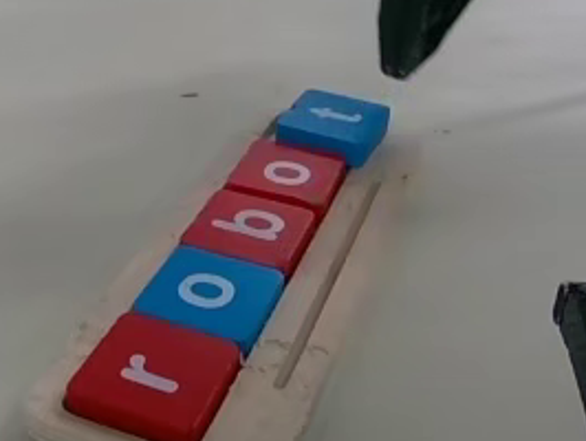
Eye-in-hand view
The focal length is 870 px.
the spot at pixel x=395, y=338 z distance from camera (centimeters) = 21.7
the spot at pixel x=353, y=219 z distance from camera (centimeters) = 25.1
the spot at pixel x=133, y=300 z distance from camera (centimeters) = 20.9
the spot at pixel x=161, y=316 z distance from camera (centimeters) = 19.8
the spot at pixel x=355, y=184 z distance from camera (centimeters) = 26.8
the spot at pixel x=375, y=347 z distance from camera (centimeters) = 21.4
